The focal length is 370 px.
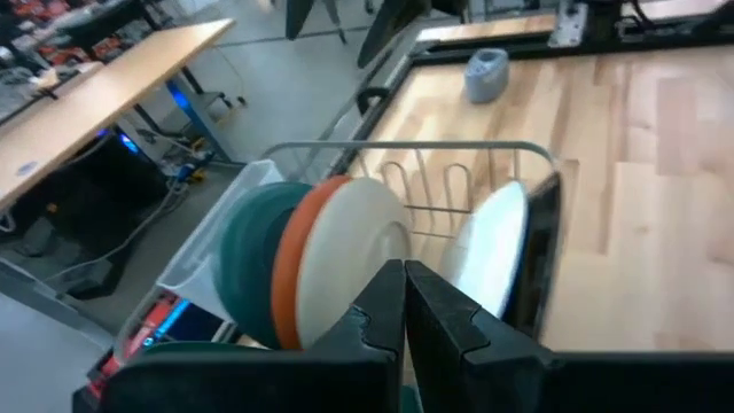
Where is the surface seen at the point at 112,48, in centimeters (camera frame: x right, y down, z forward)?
(-163.6, -102.6, 233.7)

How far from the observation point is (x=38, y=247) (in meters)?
1.756

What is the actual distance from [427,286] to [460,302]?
0.035ft

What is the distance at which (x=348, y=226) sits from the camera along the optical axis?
12.18 inches

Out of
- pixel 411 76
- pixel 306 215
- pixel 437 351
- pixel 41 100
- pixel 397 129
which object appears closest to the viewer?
pixel 437 351

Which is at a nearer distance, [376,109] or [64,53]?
[376,109]

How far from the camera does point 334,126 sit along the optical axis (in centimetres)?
236.8

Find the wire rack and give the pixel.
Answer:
[460, 155]

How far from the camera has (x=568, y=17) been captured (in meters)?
0.704

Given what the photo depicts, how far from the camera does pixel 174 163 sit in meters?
2.586

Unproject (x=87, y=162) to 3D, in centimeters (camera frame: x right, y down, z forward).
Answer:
(-154.9, -26.2, 201.6)

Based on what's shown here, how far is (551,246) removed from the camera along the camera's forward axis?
0.705 feet

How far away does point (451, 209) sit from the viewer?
52.2 cm

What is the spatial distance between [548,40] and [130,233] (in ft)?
7.534

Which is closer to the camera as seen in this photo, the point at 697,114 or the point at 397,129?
the point at 697,114

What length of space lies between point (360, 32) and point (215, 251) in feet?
10.790

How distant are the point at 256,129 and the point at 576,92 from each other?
95.25 inches

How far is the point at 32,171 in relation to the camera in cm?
131.7
